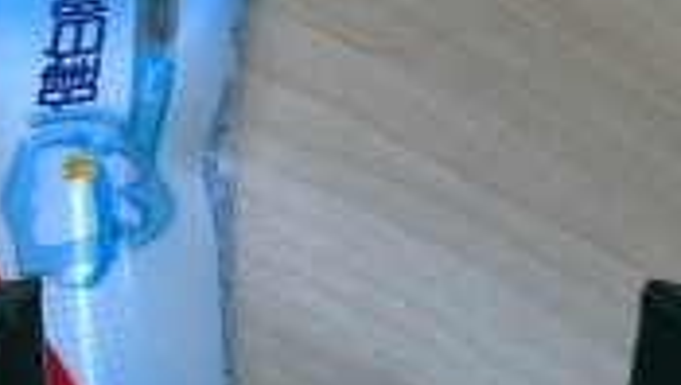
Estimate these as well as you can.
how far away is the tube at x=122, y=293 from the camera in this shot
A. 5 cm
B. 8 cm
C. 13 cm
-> C
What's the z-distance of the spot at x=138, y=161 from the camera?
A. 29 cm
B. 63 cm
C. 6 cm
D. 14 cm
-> D
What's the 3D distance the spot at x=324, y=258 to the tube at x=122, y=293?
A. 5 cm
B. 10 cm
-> A
